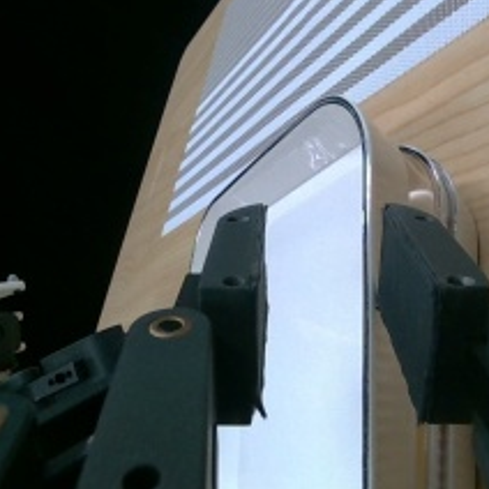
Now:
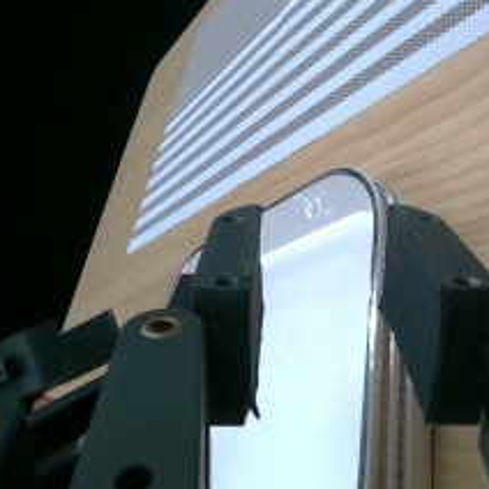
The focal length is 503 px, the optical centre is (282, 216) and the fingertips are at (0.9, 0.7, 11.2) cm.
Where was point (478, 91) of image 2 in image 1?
out of view
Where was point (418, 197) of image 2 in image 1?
[463, 162]
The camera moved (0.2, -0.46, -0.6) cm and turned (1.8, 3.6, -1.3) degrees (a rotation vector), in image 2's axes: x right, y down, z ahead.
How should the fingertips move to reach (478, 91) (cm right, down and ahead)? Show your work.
Same point in image 1: out of view, so can't triangulate
Estimated depth ≈ 17.4 cm
Right of the camera = (x - centre x) · depth / focal length = (478 - 282) · 17.4 / 503 = 6.8 cm
Down from the camera = (y - centre y) · depth / focal length = (91 - 216) · 17.4 / 503 = -4.3 cm
Offset = (right, down, depth) - fingertips = (6.8, -4.3, 17.4) - (0.9, 0.7, 11.2) = (5.9, -5.0, 6.2) cm
Would closing now pinch that exact spot? no
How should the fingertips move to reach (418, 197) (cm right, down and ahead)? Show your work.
Same point in image 1: (463, 162)
Lens distortion: small
With the camera's turn undone = (463, 162) rotated by (-1.8, -3.6, 1.3) degrees = (429, 183)
Disparity in y = 183 - 197 = -14 px
Pixels from centre = 183 - 216 = -33 px
Depth = (focal length · move down - pixels from centre · move ahead) / disparity = (503 · (-0.46) - (-33) · (-0.6)) / (-14) = (-231.38 - 19.8) / (-14) = -251.18 / (-14) = 17.9 cm
Right of the camera = (x - centre x) · depth / focal length = (418 - 282) · 17.9 / 503 = 4.8 cm
Down from the camera = (y - centre y) · depth / focal length = (197 - 216) · 17.9 / 503 = -0.7 cm
Offset = (right, down, depth) - fingertips = (4.8, -0.7, 17.9) - (0.9, 0.7, 11.2) = (3.9, -1.4, 6.7) cm
Would closing now pinch that exact spot? no
